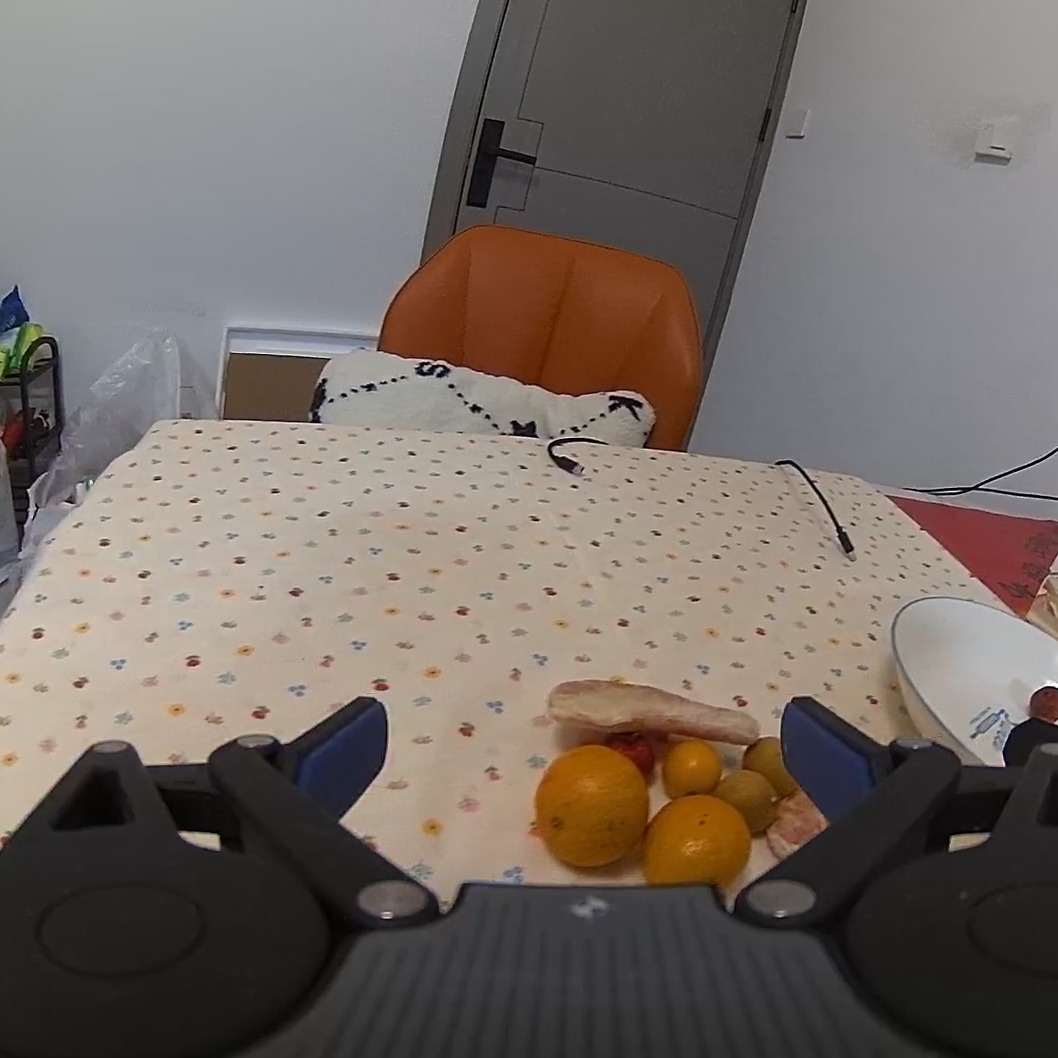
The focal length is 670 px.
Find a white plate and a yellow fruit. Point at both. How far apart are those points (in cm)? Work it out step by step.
White plate: pixel (974, 662), depth ≈ 38.6 cm
Yellow fruit: pixel (592, 799), depth ≈ 21.2 cm
Difference across the image ≈ 25.7 cm
Depth difference = 38.6 − 21.2 = 17.4 cm
Distance = √(difference across the image² + depth difference²) = √(25.7² + 17.4²) = 31.0 cm
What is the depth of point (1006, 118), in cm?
88.4
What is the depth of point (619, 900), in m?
0.060
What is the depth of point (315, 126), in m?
1.290
